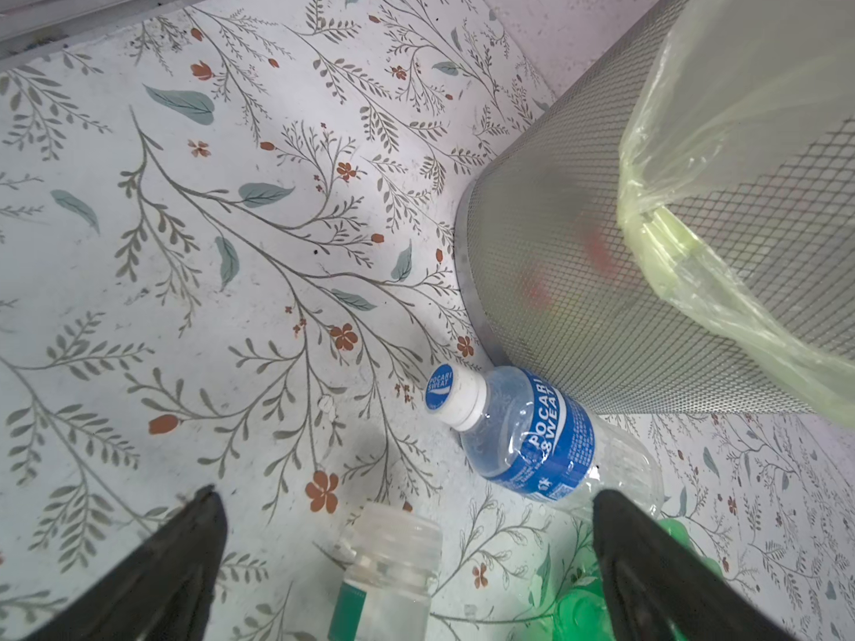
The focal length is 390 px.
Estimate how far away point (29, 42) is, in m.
0.189
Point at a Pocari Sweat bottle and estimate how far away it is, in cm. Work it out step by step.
Location: (537, 444)
Endpoints: (514, 490), (572, 399)
Size in the image = √((572 - 514)² + (490 - 399)²) = 108 px
True size ≈ 5.5 cm
Depth = focal length × true size / size in the image = 390 × 5.5 / 108 = 19.9 cm
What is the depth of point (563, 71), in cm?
48.4
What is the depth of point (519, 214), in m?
0.246
